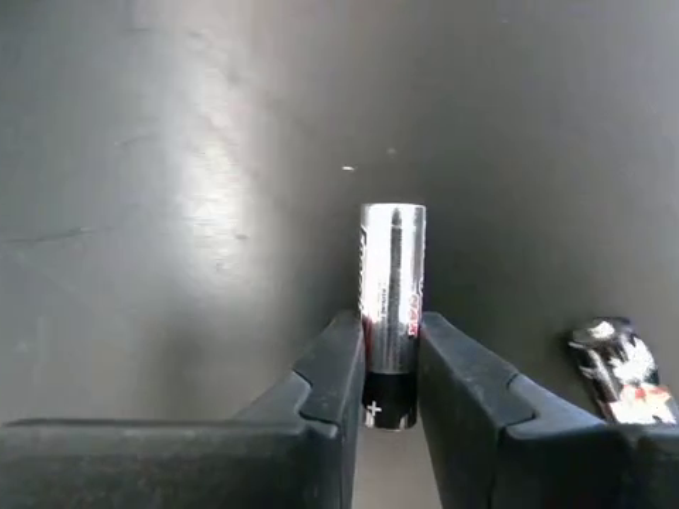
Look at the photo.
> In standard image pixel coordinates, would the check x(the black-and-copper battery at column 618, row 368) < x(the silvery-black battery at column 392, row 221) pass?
no
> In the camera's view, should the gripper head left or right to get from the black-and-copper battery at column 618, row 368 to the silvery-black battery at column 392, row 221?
left
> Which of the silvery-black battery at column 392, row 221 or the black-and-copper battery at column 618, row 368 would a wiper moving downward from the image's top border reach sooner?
the silvery-black battery
